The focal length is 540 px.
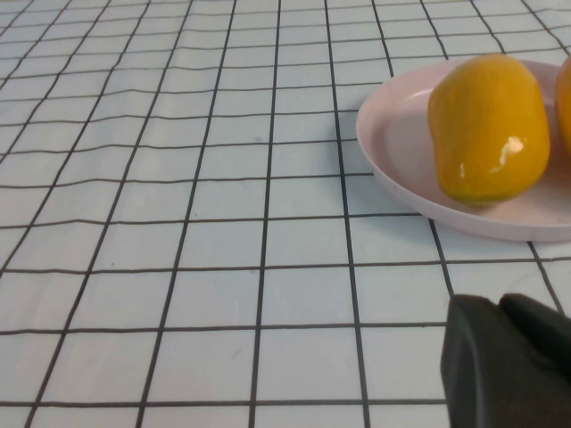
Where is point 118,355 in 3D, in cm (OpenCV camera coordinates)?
(-7.9, 6.2, 26.3)

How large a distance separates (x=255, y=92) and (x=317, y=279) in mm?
214

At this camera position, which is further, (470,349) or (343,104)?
(343,104)

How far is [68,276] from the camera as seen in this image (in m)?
0.304

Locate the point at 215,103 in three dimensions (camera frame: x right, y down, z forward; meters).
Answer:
(-0.054, -0.099, 0.438)

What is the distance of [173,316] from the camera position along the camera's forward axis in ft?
0.911

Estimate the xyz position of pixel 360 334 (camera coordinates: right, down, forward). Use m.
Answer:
(0.038, 0.053, 0.262)

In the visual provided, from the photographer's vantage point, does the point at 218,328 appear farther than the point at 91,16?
No

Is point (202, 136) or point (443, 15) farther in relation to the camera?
point (443, 15)

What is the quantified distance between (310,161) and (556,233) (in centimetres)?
15.8

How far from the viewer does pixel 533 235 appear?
287 millimetres

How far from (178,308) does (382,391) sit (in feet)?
0.364

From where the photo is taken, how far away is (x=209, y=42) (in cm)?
52.6

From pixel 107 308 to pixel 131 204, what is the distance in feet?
0.279

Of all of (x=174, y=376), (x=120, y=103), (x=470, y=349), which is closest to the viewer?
(x=470, y=349)

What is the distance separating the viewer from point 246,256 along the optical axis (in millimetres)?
307

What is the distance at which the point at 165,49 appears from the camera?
1.708ft

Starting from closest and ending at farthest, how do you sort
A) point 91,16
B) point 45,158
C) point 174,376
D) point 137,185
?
point 174,376
point 137,185
point 45,158
point 91,16

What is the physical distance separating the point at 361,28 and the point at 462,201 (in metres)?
0.288

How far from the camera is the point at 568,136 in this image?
322 mm

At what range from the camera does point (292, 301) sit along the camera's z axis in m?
0.280

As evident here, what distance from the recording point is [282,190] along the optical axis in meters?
0.349

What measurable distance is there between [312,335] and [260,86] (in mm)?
257
